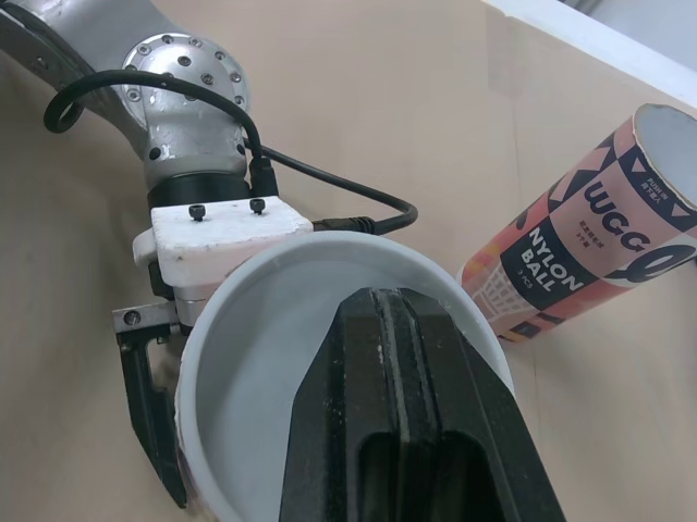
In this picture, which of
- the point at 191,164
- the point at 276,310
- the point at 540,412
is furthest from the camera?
the point at 540,412

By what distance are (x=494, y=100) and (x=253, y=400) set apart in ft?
1.334

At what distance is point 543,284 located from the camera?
21.9cm

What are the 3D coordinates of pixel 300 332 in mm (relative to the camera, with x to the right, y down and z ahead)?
(-12, 17, 100)

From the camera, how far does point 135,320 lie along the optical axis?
0.175 meters

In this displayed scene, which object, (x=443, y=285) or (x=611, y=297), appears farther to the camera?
(x=611, y=297)

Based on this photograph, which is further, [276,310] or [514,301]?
[514,301]

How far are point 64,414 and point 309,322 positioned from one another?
0.156 meters

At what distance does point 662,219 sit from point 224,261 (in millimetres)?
168

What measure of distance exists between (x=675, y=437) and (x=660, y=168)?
0.746 ft

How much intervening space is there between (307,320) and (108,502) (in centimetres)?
14.9

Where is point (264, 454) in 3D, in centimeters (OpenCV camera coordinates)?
(-1.8, 4.0, 8.8)

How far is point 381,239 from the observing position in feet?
0.325

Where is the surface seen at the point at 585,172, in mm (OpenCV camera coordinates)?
(108, -41, 193)

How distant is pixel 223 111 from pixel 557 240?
170 millimetres

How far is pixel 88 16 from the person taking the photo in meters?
0.178

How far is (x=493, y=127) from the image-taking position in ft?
1.280

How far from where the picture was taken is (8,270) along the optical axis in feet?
0.679

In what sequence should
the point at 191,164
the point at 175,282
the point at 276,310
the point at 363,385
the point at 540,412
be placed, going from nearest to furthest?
the point at 363,385, the point at 276,310, the point at 175,282, the point at 191,164, the point at 540,412

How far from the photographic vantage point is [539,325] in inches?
9.62

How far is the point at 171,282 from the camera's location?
0.467 feet

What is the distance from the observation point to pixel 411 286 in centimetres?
10.2

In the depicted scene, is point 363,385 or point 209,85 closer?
point 363,385
